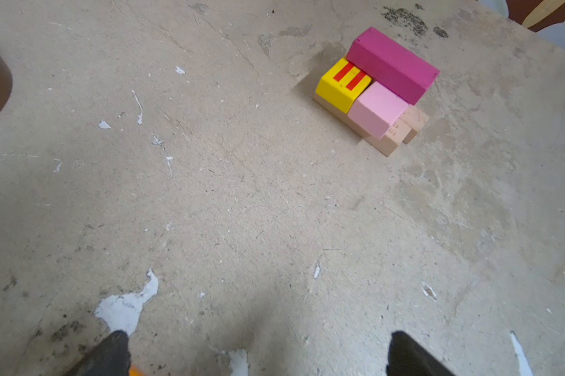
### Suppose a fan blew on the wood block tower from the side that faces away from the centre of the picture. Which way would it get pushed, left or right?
left

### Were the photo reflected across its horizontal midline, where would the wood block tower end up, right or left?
right

